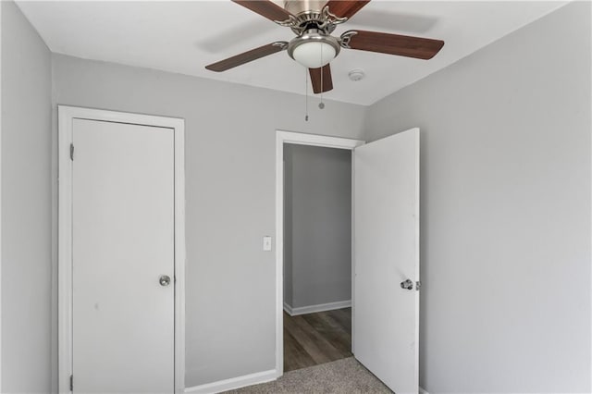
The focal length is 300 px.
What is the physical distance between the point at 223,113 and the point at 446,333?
7.29 feet

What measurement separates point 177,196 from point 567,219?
2229mm

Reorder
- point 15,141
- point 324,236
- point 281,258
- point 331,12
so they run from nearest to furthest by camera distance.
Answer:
point 331,12 < point 15,141 < point 281,258 < point 324,236

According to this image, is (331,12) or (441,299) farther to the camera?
(441,299)

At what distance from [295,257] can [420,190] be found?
6.65 feet

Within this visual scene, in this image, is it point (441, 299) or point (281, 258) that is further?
point (281, 258)

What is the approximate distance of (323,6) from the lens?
118cm

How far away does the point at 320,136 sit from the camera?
2.62 metres

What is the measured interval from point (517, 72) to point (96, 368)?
10.0 feet

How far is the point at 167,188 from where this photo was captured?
2131 mm

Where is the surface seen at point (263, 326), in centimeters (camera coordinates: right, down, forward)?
(-26, 103, 241)

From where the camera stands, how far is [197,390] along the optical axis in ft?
7.22

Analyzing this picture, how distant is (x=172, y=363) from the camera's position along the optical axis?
214 cm

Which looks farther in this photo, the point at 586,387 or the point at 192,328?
the point at 192,328

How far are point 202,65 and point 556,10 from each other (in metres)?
1.98

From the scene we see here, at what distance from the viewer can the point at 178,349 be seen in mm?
2145

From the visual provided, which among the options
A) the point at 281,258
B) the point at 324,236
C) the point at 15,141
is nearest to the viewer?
the point at 15,141

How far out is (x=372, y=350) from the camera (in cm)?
250

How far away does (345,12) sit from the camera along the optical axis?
1125 millimetres

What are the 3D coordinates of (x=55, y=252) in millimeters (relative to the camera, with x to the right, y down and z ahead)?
(-1475, 338, 1860)

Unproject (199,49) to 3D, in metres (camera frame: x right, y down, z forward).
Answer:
(-0.59, -0.90, 1.85)

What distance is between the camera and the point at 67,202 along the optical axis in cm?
189

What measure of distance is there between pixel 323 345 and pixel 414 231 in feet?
5.41
